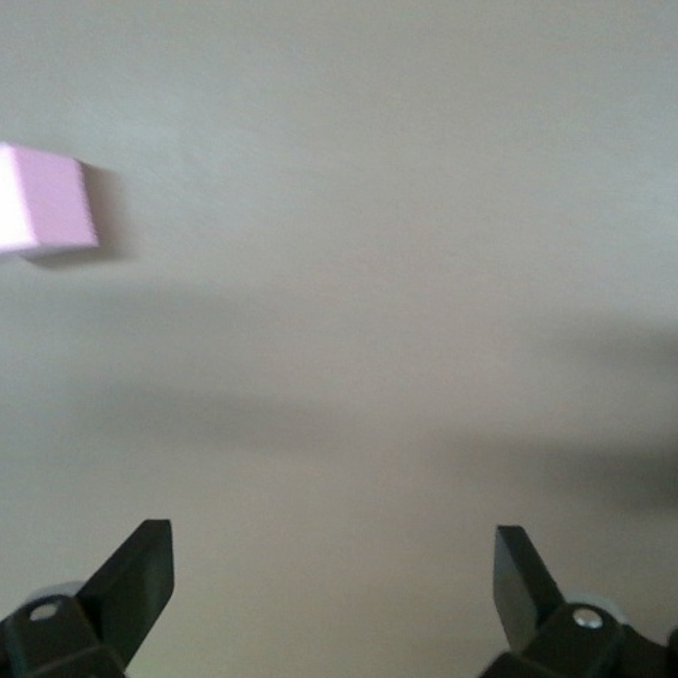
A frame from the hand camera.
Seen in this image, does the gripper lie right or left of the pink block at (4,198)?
right
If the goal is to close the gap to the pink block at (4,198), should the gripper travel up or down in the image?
up
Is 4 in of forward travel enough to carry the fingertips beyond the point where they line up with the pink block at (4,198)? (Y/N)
N
